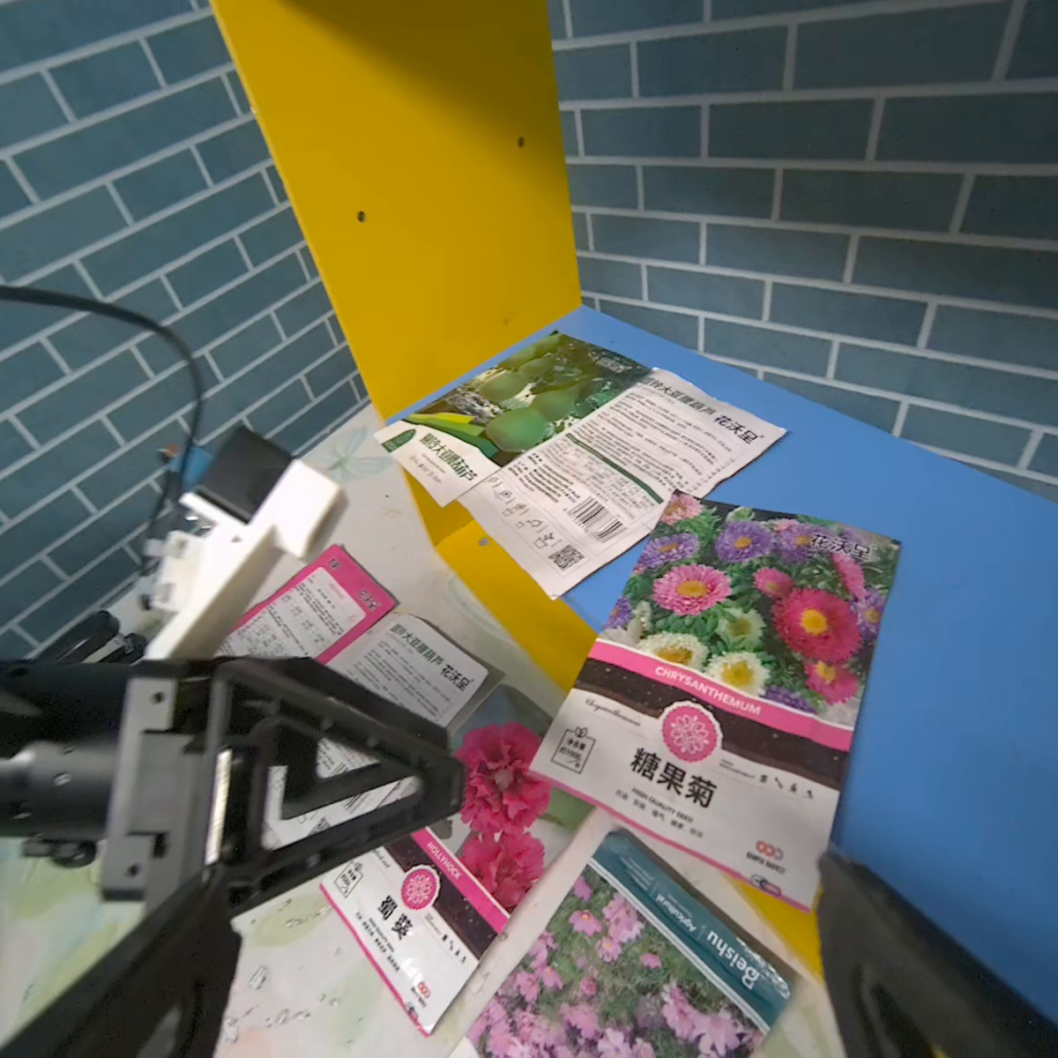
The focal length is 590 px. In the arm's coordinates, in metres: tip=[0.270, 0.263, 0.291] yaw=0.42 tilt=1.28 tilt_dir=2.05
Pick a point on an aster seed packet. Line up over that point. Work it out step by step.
Aster seed packet: at (709, 714)
Going straight down, the gripper lands at: (603, 1051)
Offset right in the image ≈ 0.058 m
Offset up in the image ≈ 0.105 m
Image right, in the arm's axes = (cos(yaw), sin(yaw)) = (cos(0.42), sin(0.42)) = (0.913, 0.408)
Image up, in the arm's axes = (-sin(yaw), cos(yaw)) = (-0.408, 0.913)
Move = offset right · image right + offset up · image up = 0.058 · (0.913, 0.408) + 0.105 · (-0.408, 0.913) = (0.010, 0.120) m
Goal = tip + move = (0.270, 0.263) + (0.010, 0.120) = (0.280, 0.383) m
Length of the move = √(0.010² + 0.120²) = 0.120 m
Lined up to begin with (within 0.02 m)? 0.120 ≥ 0.02, so no
